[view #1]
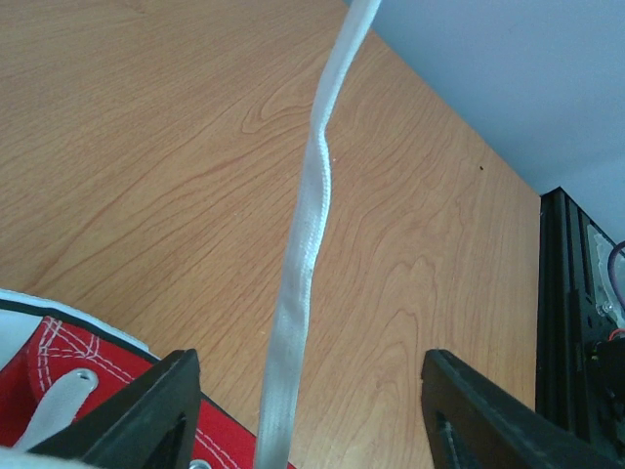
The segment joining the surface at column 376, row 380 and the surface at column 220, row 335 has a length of 10.3 centimetres.
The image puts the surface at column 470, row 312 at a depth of 32.1 centimetres.
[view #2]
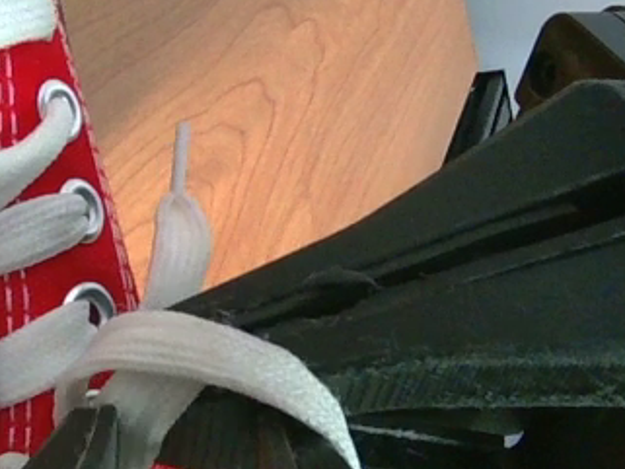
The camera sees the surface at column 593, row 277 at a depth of 9.4 centimetres.
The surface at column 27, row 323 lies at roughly 10.2 centimetres from the camera.
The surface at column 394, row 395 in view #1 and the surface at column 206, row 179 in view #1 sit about 18.1 centimetres from each other.
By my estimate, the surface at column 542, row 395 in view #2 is 9.2 centimetres from the camera.
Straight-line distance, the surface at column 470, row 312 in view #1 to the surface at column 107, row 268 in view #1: 27.5 centimetres.
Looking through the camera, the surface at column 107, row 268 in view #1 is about 18.4 centimetres away.
